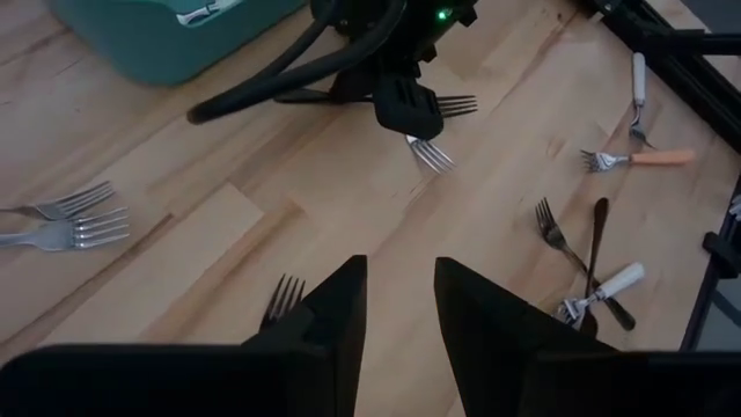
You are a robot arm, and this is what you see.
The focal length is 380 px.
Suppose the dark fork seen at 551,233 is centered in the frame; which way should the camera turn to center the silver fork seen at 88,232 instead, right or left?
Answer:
left
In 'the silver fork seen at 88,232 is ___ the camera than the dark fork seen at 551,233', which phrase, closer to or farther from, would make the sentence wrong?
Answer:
farther from
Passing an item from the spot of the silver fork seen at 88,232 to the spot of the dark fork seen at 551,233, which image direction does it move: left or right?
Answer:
right
